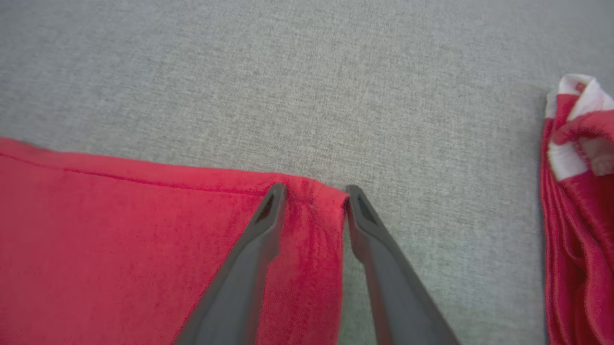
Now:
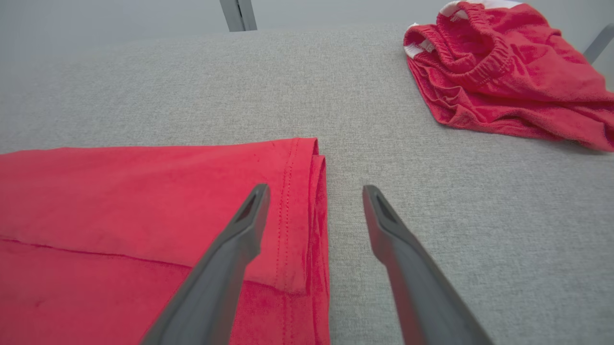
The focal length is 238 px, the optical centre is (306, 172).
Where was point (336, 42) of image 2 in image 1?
[405, 53]
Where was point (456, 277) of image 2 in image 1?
out of view
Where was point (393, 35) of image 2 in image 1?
[522, 64]
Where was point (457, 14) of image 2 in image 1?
out of view
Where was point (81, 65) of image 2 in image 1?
out of view
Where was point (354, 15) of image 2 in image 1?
out of view
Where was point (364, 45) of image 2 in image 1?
[462, 82]
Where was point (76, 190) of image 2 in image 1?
out of view
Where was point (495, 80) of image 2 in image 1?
out of view
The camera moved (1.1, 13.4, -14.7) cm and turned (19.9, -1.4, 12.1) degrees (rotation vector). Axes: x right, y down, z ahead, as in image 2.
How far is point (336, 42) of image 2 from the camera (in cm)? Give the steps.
Match in image 1: (405, 53)
Lens distortion: small
Without the rotation = (405, 53) rotated by (-19.9, 1.4, -12.1) degrees = (384, 127)
Parallax in y = 127 - 42 = 85 px
Pixels from centre = 127 - 172 = -45 px
Depth = (focal length * move down - pixels from centre * move ahead) / parallax = (238 * 13.4 - (-45) * (-14.7)) / 85 = (3189.2 - 661.5) / 85 = 2527.7 / 85 = 29.7 cm
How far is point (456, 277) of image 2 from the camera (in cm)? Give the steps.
Match in image 1: out of view, so can't triangulate
Depth by eye ~ 13.9 cm
